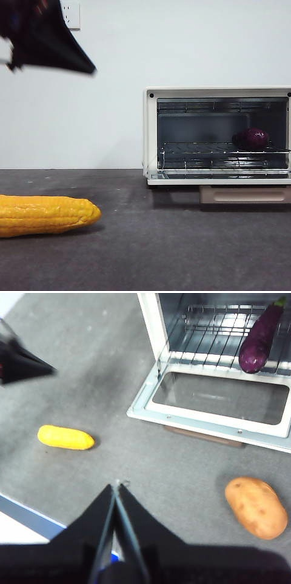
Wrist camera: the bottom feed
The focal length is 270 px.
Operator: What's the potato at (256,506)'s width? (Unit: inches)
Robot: 2.4 inches
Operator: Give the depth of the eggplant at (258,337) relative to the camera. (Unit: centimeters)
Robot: 42.7 centimeters
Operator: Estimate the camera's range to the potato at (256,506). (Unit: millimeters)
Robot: 362 millimeters
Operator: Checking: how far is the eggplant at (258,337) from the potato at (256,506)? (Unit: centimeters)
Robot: 25.8 centimeters
